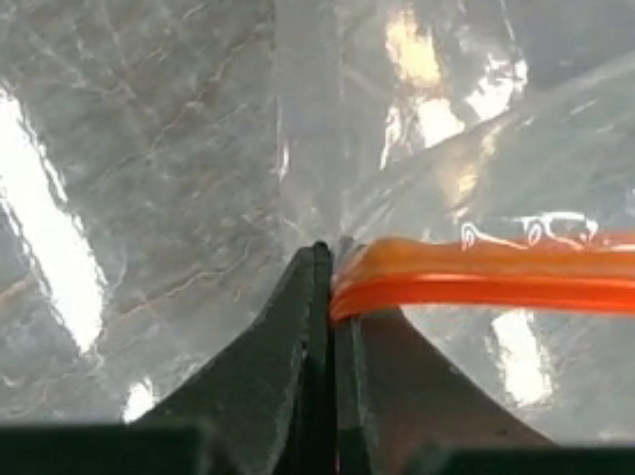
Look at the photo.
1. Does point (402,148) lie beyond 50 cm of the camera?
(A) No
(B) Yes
A
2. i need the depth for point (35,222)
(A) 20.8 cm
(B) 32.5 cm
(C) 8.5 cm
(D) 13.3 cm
B
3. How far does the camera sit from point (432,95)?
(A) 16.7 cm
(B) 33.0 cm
B
